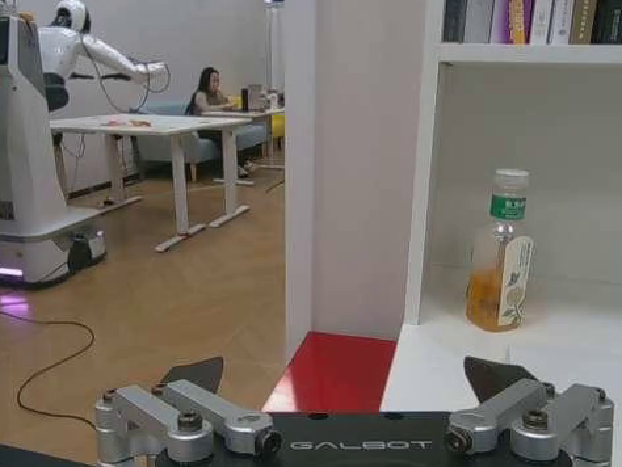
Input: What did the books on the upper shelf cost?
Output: Can't tell from the photo.
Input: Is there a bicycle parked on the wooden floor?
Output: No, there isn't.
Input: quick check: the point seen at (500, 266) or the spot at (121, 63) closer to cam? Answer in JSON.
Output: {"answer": "point seen at (500, 266)"}
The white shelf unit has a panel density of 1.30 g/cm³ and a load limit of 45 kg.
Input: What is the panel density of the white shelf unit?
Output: 1.30 g/cm³
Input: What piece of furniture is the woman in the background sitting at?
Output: She is at a table.
